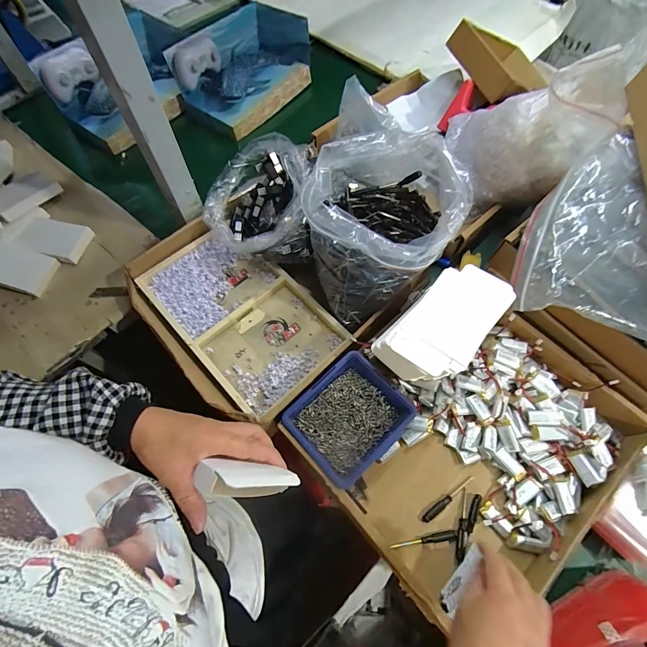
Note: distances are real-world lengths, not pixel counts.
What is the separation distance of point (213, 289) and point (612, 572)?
66.7 cm

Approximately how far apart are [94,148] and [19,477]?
833 millimetres

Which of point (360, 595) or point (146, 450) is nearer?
point (146, 450)

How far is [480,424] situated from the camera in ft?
1.547

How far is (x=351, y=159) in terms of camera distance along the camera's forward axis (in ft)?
1.605

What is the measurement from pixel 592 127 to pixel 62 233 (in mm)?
867

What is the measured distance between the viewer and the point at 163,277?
579 mm

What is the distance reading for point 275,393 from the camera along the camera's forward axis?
505 millimetres

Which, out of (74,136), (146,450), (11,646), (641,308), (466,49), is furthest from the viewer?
(74,136)

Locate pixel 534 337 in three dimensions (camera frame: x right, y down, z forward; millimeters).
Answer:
(317, 21, 512)

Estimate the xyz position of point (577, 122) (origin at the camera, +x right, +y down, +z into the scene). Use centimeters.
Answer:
(34.4, -27.3, 46.2)

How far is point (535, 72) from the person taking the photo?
89.8 centimetres

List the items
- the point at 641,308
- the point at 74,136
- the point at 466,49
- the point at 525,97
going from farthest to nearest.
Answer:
the point at 74,136 > the point at 466,49 > the point at 525,97 > the point at 641,308

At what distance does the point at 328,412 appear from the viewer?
0.472 m

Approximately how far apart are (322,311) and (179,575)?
0.400m

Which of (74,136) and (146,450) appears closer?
(146,450)

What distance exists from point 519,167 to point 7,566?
0.683 metres

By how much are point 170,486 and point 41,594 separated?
0.127 metres

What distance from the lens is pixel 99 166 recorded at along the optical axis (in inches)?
31.51

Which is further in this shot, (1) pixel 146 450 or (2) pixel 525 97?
(2) pixel 525 97

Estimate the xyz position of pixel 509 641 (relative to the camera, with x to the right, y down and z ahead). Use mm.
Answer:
(146, 250, 267)

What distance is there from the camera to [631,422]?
463 mm

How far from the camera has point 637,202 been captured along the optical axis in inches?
16.68
